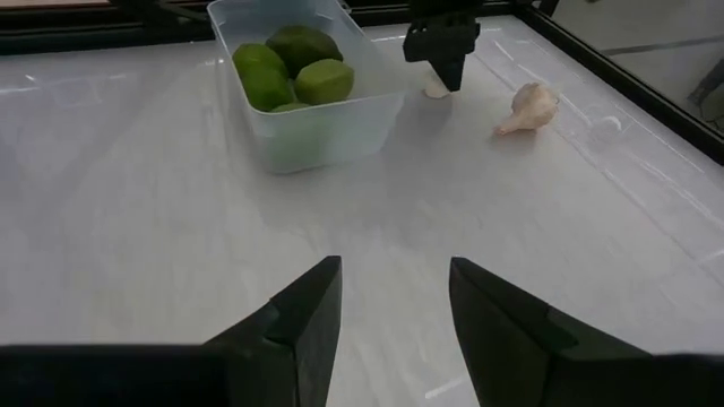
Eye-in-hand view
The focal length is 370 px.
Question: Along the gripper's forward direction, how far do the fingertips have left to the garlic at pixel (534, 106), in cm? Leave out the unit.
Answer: 26.9

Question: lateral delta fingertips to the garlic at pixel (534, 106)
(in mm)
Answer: right: 152

